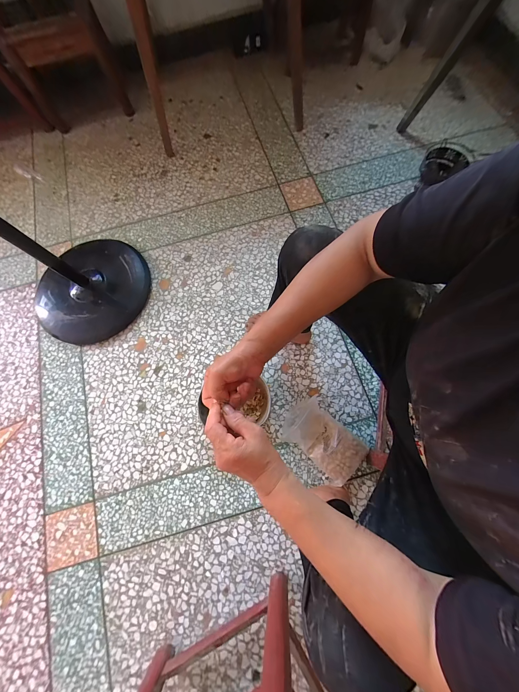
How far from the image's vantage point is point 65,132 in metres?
1.09

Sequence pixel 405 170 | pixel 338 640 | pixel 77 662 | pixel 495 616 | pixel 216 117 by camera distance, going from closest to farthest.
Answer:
pixel 495 616 → pixel 338 640 → pixel 77 662 → pixel 405 170 → pixel 216 117

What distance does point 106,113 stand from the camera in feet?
3.53

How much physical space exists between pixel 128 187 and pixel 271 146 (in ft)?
2.05

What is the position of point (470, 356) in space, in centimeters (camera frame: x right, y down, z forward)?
(20.1, 1.0, 22.7)

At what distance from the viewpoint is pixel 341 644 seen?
0.853ft

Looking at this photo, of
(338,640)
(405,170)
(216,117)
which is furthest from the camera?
(216,117)

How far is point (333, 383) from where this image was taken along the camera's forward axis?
0.77 m

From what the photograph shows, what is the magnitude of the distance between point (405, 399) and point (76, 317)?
3.309 ft

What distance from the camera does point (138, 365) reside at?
81.8 cm

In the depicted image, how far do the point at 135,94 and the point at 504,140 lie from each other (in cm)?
156.6

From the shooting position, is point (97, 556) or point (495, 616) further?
point (97, 556)

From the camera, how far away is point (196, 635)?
611 mm

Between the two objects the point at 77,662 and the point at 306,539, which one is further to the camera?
the point at 77,662

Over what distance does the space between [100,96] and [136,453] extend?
4.802 ft

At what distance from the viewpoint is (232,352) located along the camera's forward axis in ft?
1.11

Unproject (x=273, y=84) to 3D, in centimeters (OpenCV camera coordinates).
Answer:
(6.0, -113.6, 103.4)

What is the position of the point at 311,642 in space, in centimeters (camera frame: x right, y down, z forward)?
(6.1, 34.7, 27.9)

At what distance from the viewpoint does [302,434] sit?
2.146 feet

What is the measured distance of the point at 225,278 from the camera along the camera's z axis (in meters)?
0.89

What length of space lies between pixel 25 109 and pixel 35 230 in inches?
22.52

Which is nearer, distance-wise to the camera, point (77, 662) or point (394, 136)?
point (77, 662)

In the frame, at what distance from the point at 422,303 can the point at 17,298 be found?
4.244 feet
